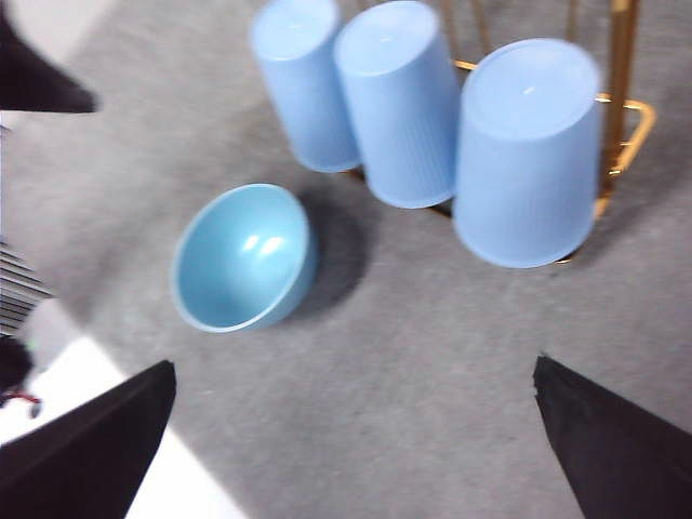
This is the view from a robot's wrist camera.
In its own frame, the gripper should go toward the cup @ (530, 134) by 7.4 centimeters right and 4.6 centimeters up.
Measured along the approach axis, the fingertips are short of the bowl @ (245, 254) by 28.8 centimeters.
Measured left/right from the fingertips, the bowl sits 9.4 centimeters left.
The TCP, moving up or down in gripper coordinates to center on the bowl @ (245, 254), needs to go 7.7 centimeters down.
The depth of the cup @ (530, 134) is 20.8 centimeters.
